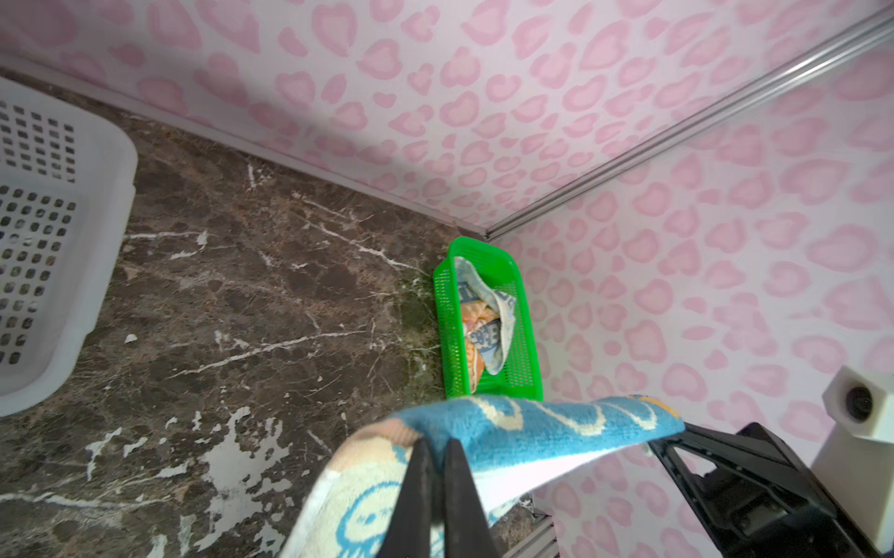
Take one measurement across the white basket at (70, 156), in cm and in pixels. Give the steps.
Real span ≈ 24.3 cm
Edges: (68, 104), (68, 376)
Span in pixels = 376 − 104 = 272 px
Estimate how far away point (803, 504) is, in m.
0.183
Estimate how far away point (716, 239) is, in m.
0.614
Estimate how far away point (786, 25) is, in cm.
48.9
